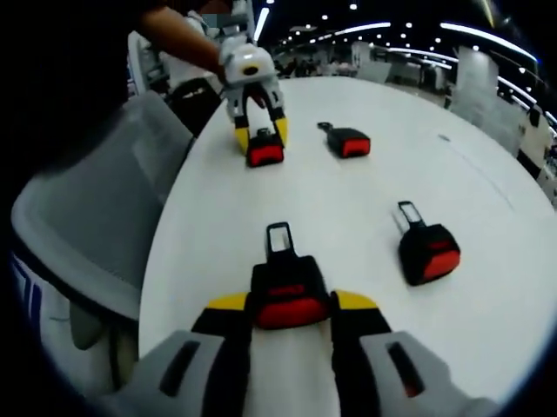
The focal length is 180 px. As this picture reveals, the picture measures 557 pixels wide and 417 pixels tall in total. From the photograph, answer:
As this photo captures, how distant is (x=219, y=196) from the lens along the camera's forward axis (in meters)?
0.221

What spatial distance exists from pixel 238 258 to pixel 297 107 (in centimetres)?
49.2

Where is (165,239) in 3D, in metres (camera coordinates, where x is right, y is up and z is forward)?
(-0.141, -0.031, 0.182)

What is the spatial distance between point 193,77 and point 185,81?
5.6 centimetres

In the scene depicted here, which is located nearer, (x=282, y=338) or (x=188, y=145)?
(x=282, y=338)

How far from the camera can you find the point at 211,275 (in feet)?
0.479

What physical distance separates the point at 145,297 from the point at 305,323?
6.16 inches

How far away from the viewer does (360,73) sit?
125.7cm

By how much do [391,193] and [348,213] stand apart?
0.066 m

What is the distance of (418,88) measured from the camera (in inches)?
132.75

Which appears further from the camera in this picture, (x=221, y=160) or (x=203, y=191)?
(x=221, y=160)

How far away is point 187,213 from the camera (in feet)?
0.683

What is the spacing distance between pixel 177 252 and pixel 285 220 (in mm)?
119

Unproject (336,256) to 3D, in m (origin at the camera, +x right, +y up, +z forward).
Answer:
(0.042, -0.036, 0.146)

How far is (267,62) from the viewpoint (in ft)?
0.673

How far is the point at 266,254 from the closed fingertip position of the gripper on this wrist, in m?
0.045

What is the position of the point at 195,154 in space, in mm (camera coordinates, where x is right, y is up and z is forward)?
(-187, 123, 336)

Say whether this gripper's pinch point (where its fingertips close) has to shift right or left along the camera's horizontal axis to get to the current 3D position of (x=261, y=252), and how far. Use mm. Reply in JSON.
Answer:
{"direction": "left", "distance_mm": 25}

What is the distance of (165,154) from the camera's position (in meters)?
0.313

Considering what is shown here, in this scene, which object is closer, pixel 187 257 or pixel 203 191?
pixel 187 257

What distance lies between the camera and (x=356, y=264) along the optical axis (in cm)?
13.8

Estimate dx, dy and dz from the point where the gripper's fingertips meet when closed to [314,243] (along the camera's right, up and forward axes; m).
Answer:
(0.022, 0.035, 0.033)

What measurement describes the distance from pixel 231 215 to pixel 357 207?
13.5cm

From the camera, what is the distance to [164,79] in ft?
4.534

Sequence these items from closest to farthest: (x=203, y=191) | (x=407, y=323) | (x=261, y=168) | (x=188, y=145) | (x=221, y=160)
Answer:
(x=407, y=323) → (x=203, y=191) → (x=261, y=168) → (x=221, y=160) → (x=188, y=145)

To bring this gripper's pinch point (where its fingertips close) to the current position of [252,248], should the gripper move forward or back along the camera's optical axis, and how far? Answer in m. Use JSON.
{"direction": "forward", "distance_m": 0.036}

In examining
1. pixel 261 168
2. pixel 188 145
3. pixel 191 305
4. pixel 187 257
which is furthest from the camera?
pixel 188 145
